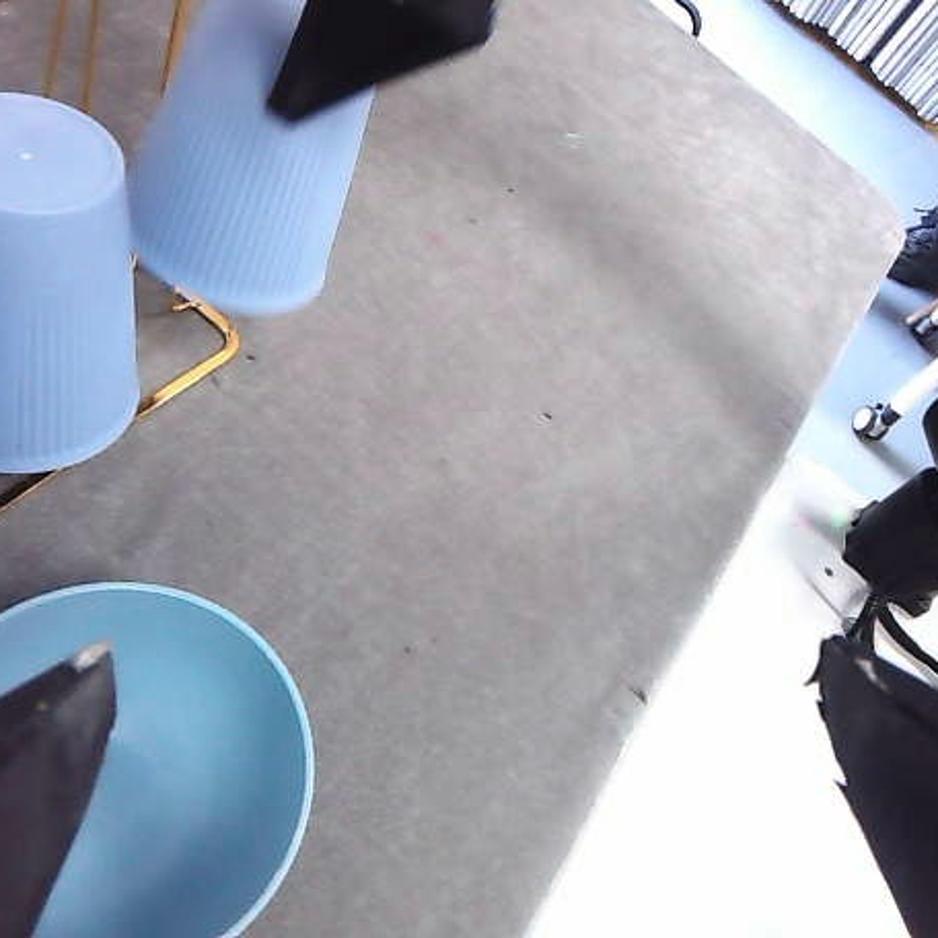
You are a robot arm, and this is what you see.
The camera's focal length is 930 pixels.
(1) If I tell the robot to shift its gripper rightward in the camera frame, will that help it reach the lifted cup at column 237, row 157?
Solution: no
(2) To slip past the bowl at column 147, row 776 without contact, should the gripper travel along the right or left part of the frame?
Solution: right
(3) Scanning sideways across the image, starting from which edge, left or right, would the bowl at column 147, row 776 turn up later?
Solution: right
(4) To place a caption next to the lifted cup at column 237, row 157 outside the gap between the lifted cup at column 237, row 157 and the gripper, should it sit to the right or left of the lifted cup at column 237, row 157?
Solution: left
